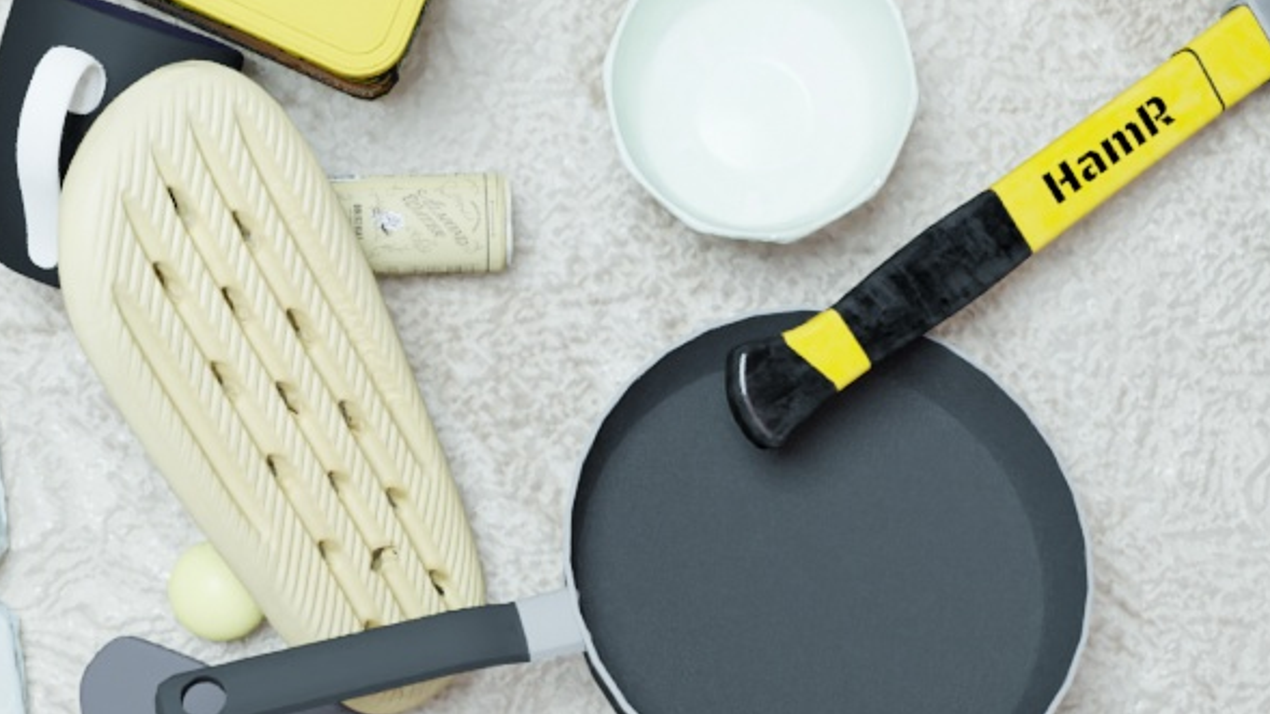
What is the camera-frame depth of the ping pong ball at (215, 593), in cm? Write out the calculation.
Edge pixels: (181, 551), (247, 637)
Actual span across the line of sight ≈ 4.2 cm
Span in pixels = √((247 − 181)² + (637 − 551)²) = 108 px
Focal length ≈ 1980 px
Depth = focal length × actual span ÷ span in pixels = 1980 × 4.2 ÷ 108 = 77.0 cm
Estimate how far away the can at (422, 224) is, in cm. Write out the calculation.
Edge pixels: (335, 195), (509, 191)
Actual span across the line of sight ≈ 6.7 cm
Span in pixels = √((509 − 335)² + (195 − 191)²) = 174 px
Depth = focal length × actual span ÷ span in pixels = 1980 × 6.7 ÷ 174 = 76.2 cm
